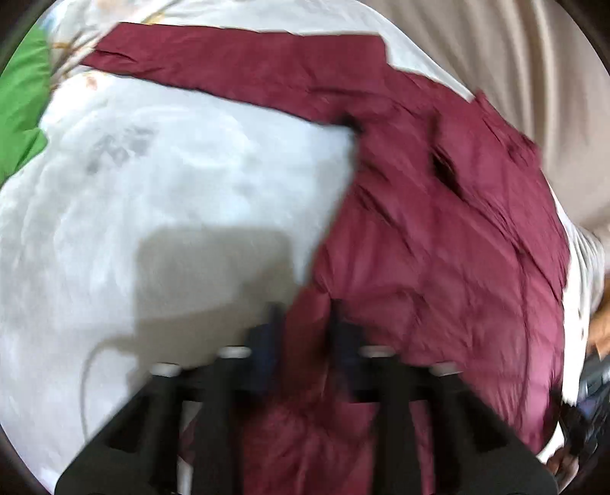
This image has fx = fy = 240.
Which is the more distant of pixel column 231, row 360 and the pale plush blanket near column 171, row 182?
pale plush blanket near column 171, row 182
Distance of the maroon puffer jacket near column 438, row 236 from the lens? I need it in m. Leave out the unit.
0.144
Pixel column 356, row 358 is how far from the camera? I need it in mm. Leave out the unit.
77
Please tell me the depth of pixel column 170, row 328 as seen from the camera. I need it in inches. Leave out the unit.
3.9
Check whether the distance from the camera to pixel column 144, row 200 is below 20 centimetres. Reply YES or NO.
YES.
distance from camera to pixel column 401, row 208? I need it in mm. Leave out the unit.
140
